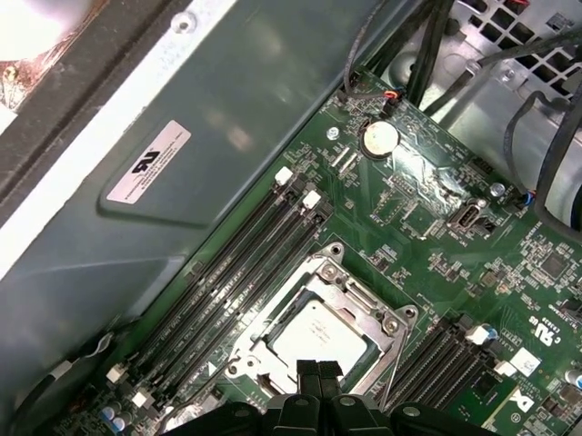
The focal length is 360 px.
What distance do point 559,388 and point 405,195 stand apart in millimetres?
138

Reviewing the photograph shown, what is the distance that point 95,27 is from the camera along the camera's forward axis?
2.71 inches

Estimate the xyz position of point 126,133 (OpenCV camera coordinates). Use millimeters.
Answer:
(-33, -18, 71)

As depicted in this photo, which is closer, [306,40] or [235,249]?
[306,40]

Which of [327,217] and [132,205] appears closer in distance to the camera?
[132,205]

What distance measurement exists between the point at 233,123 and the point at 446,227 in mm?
139

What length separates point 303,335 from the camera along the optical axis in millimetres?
204

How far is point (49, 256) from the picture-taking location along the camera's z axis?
0.100 m

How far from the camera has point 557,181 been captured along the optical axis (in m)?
0.219

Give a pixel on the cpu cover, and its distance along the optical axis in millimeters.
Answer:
[366, 298], 203 millimeters

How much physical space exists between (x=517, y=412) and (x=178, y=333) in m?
0.200

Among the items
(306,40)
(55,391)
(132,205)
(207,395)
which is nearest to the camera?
(132,205)

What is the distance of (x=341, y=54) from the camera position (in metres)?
0.191

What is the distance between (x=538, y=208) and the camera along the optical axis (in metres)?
0.188

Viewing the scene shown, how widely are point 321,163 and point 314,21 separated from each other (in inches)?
3.64

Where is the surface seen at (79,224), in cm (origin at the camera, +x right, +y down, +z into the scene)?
(-6.0, 0.1, 10.1)

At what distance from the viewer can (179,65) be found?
71mm

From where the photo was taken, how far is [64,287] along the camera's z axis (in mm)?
122

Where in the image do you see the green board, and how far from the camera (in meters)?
(428, 228), 0.210 meters
